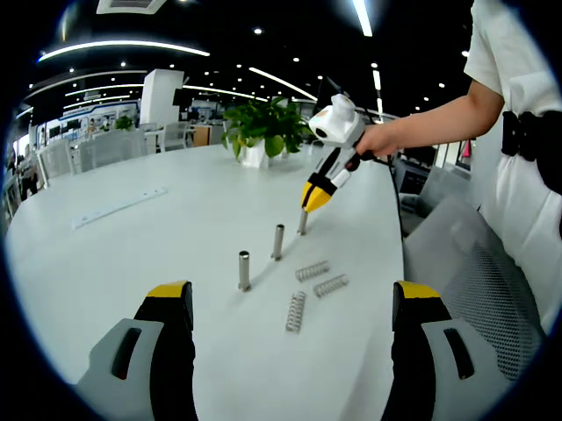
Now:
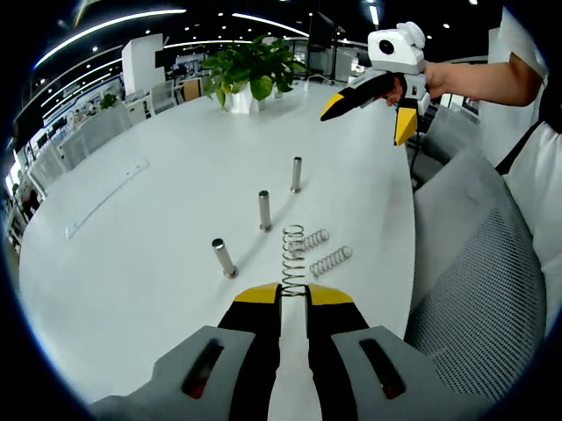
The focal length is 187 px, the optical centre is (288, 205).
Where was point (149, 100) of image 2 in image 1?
[162, 135]
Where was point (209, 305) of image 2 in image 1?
[221, 312]
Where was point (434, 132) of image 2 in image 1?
[427, 193]
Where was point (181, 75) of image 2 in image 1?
[193, 119]
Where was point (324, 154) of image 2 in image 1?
[325, 208]
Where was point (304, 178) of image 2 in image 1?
[309, 225]
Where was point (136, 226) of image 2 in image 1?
[152, 238]
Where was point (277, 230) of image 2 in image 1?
[285, 261]
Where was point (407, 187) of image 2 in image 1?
[397, 234]
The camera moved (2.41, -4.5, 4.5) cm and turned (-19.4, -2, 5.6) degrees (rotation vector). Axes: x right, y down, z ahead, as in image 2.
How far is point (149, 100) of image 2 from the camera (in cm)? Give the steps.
Match in image 1: (162, 135)
Lens distortion: too large to triangulate
Depth ≈ 186.9 cm
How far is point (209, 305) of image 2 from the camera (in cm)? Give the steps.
Match in image 1: (221, 312)
Lens distortion: too large to triangulate
Depth ≈ 16.3 cm
